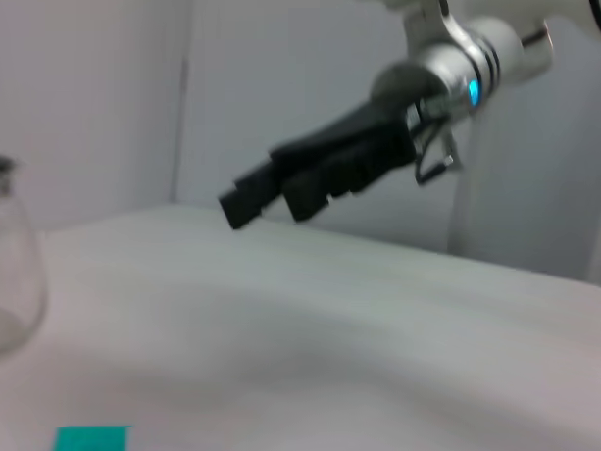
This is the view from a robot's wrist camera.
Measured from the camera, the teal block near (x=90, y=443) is 273 millimetres away.
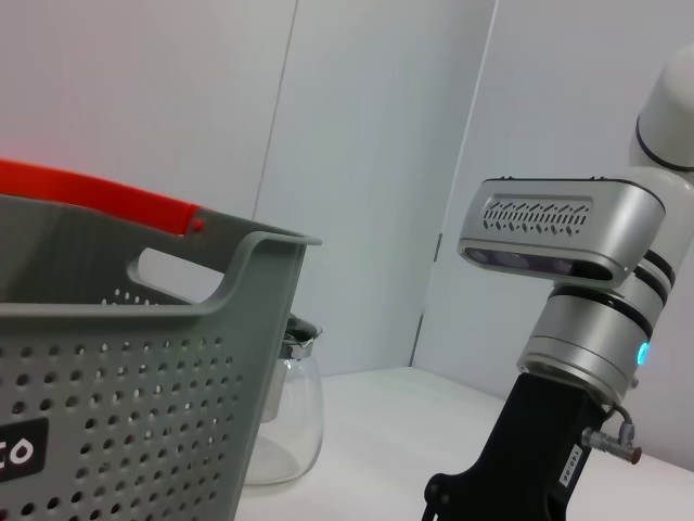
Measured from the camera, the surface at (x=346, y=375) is 868 millimetres away.
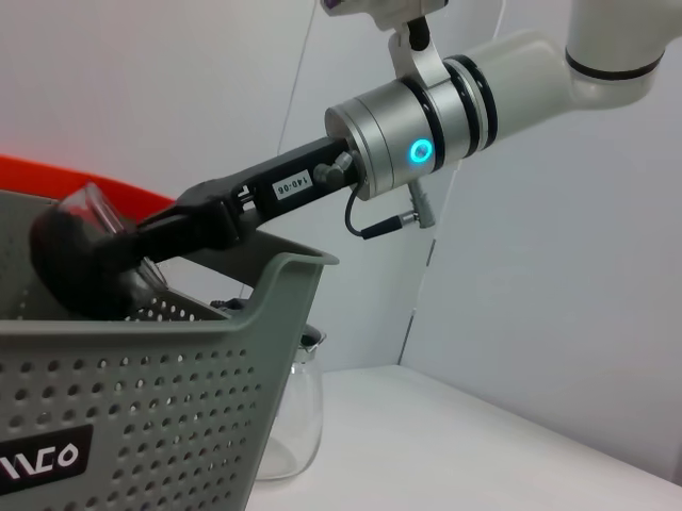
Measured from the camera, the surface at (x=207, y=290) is 661 millimetres away.
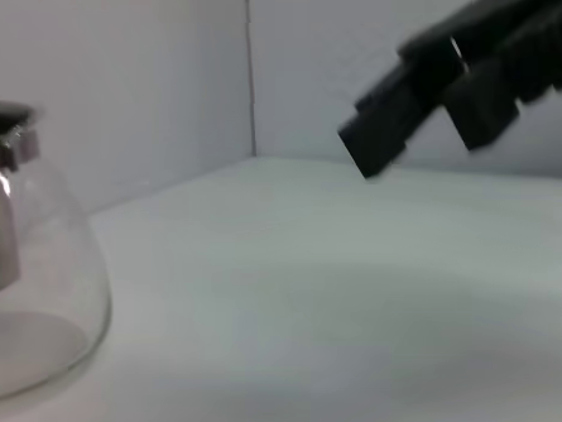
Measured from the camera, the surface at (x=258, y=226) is 585 millimetres away.
